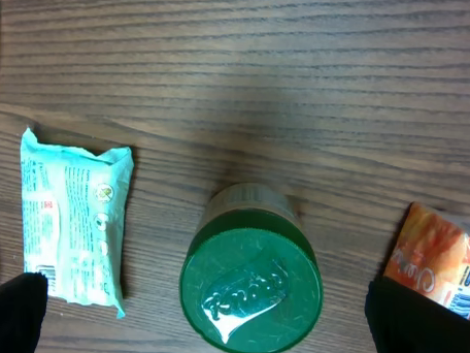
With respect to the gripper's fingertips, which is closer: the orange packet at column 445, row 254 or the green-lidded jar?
The green-lidded jar
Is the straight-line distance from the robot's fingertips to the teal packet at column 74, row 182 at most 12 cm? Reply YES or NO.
NO
